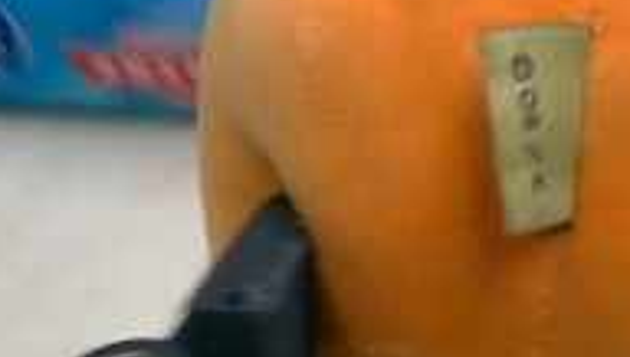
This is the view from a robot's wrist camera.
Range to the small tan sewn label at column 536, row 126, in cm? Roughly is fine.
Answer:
7 centimeters
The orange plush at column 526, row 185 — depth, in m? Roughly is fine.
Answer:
0.07 meters
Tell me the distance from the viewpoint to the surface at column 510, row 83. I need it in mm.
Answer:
67 millimeters
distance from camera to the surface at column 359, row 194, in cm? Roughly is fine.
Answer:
8 centimeters
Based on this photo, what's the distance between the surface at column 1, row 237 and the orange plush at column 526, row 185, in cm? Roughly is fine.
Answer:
19 centimeters
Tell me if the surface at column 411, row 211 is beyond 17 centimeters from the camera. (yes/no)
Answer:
no
